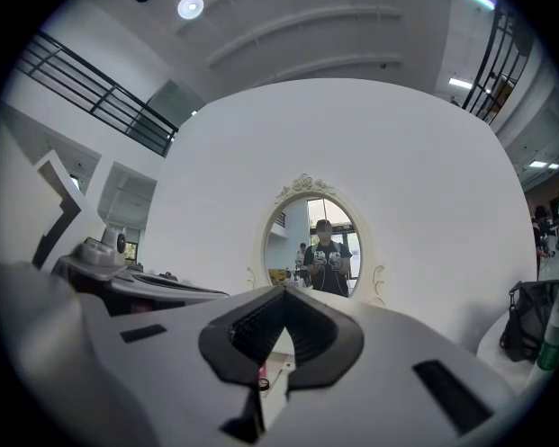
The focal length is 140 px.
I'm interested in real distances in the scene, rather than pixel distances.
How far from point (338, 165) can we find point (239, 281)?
767 millimetres

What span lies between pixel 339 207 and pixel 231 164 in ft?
2.542

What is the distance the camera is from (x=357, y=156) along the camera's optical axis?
0.568 meters

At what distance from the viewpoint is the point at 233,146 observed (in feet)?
3.126

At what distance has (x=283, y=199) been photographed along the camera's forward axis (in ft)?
2.172

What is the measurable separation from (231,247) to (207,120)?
5.867 ft

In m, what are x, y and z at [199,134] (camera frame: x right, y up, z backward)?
(-1.003, 1.101, -1.378)

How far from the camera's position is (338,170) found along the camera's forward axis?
0.592 meters

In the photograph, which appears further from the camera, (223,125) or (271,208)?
(223,125)

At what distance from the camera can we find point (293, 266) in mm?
596

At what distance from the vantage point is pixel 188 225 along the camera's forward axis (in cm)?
96.0

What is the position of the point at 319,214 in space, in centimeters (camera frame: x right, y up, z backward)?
(17.9, 4.1, -59.8)

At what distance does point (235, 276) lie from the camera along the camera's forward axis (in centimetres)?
68.5

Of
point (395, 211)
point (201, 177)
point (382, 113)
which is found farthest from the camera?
point (201, 177)

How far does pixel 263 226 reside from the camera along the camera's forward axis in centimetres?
67.7

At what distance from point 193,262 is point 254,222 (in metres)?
0.557

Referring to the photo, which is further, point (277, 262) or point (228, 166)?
point (228, 166)

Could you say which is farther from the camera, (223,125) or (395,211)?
(223,125)

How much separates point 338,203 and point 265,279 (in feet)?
1.579

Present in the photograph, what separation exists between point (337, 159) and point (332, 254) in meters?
0.459

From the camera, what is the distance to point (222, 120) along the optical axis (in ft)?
3.924

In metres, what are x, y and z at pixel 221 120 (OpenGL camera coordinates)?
(-0.636, 1.125, -1.213)

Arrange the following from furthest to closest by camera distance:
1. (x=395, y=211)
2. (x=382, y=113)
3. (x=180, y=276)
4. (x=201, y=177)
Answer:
1. (x=201, y=177)
2. (x=180, y=276)
3. (x=382, y=113)
4. (x=395, y=211)
